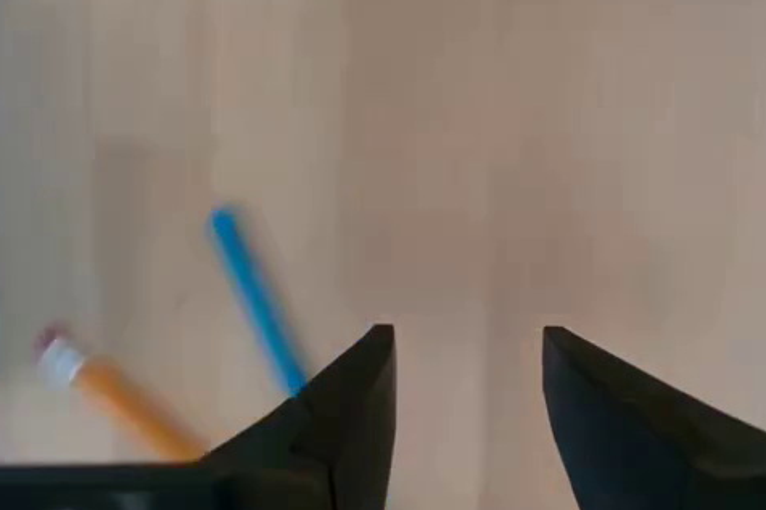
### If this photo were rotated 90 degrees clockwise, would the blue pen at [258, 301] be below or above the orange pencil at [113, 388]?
Below

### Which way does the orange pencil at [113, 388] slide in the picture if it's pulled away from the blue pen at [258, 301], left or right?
Left

